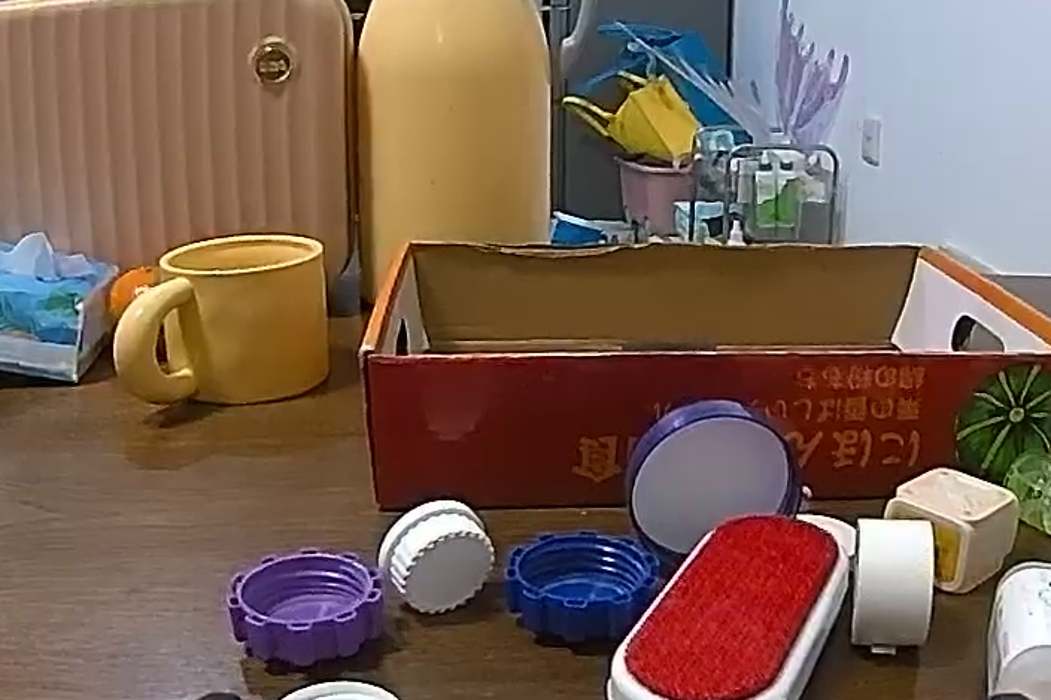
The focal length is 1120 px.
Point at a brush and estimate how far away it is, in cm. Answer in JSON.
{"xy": [708, 676], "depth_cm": 31.5}
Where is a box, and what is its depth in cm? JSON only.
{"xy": [518, 374], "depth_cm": 45.5}
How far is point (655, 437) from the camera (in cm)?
41.7
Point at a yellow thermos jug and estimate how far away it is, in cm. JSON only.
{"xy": [452, 52], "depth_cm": 71.1}
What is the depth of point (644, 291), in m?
0.683
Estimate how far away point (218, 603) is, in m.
0.398
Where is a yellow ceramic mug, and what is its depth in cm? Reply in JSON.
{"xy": [236, 301], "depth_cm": 57.3}
